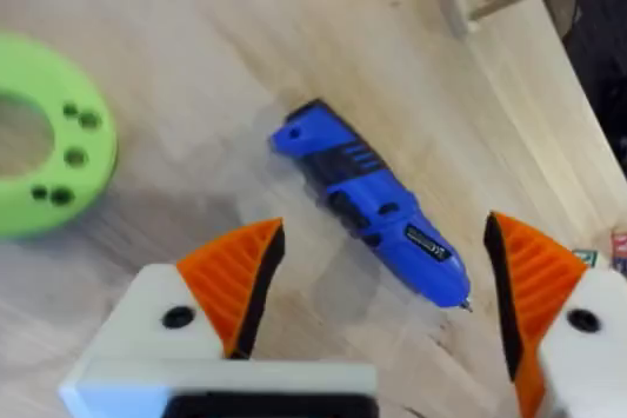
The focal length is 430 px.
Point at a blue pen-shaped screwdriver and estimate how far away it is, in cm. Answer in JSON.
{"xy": [371, 206], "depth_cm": 29.0}
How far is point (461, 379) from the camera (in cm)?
40.2
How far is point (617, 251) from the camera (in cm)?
57.2
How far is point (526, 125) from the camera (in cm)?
45.7
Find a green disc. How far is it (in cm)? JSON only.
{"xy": [47, 148], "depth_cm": 21.0}
